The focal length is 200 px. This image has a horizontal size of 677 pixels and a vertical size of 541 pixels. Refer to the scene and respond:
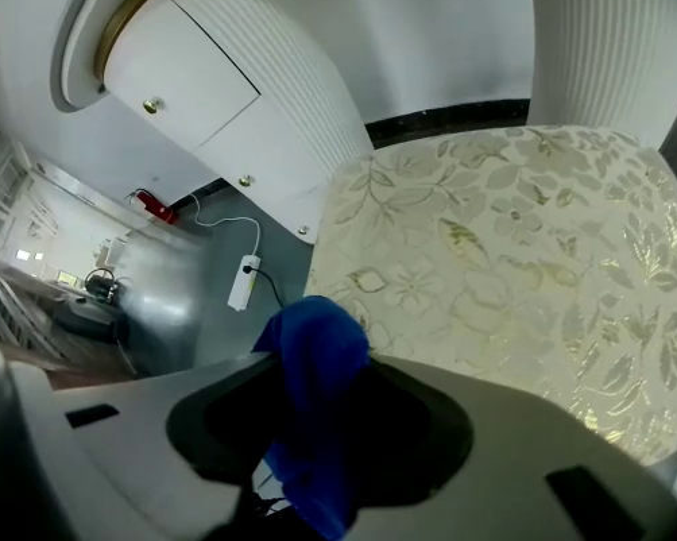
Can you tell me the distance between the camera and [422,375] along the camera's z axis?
77 millimetres

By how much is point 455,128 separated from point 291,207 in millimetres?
690

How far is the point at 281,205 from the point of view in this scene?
474mm

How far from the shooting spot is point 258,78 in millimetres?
213

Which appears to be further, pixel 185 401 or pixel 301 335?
pixel 301 335

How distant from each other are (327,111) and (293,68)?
10.6cm

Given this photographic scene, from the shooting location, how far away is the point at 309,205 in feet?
1.582

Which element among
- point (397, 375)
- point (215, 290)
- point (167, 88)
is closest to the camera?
point (397, 375)

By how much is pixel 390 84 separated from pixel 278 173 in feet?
1.768

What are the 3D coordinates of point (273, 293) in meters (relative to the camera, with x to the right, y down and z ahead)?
(-0.247, 0.090, 0.745)

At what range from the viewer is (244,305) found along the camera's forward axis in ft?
2.487

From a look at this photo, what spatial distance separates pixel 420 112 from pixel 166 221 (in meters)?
1.990

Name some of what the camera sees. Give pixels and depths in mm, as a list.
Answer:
- blue cloth (314, 377): 89 mm

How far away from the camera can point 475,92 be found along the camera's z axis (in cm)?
48.3

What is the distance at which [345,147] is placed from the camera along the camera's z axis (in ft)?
1.329

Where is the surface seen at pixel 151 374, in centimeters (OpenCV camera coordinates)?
(-117.2, 70.8, 93.2)

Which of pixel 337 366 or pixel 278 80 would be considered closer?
pixel 337 366

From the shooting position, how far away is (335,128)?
14.09 inches
